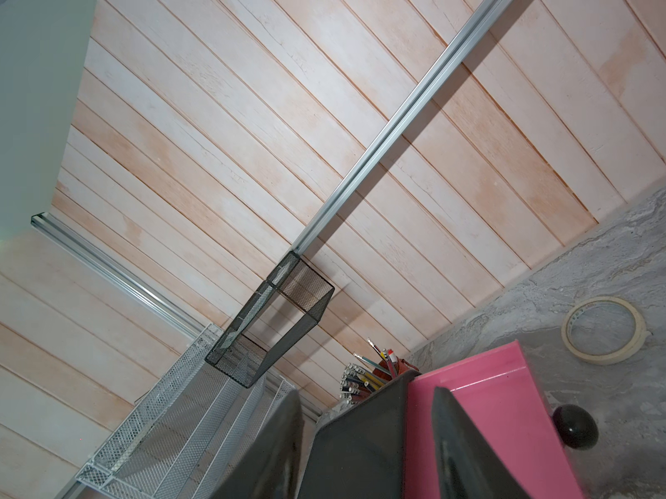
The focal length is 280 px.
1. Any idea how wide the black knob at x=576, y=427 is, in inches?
1.2 inches
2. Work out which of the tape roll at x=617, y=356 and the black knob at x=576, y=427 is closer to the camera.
the black knob
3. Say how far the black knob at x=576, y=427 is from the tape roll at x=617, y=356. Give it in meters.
0.176 meters
